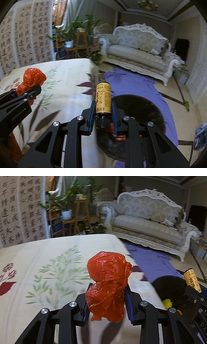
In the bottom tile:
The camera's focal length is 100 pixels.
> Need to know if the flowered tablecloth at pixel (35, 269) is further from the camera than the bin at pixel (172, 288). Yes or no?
no
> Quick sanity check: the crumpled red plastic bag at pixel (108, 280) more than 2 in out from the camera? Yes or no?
yes
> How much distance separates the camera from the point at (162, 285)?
Maybe 0.337 m.
